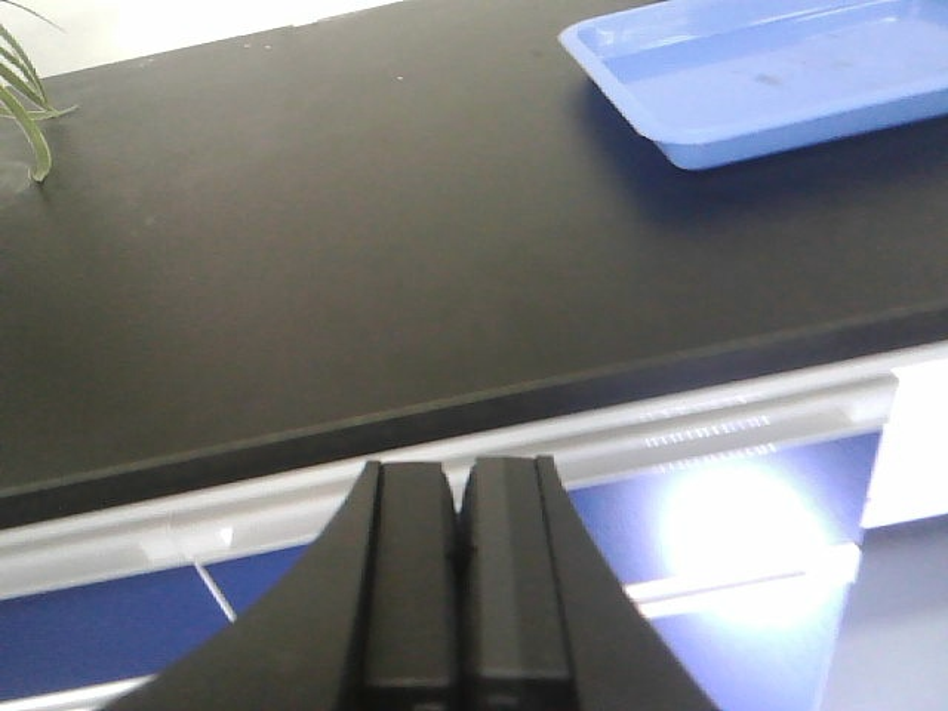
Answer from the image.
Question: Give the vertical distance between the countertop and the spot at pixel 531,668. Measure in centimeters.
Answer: It's 14.5 centimetres up.

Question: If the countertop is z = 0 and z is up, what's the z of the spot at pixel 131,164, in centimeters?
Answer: It's 0.0 centimetres up.

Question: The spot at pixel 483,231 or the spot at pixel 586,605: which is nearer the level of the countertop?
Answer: The spot at pixel 483,231 is lower.

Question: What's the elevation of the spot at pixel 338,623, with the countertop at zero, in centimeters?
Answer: Its height is 14.9 centimetres.

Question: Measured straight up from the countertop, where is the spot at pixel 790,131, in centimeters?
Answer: Its height is 2.0 centimetres.

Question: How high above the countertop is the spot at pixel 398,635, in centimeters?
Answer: It's 14.2 centimetres up.

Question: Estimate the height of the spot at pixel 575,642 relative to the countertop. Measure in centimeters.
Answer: Its height is 14.4 centimetres.

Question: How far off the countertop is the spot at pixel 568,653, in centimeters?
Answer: Its height is 14.4 centimetres.

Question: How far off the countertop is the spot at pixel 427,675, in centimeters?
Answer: Its height is 14.4 centimetres.

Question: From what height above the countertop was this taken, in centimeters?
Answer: The camera is at 21.5 centimetres.

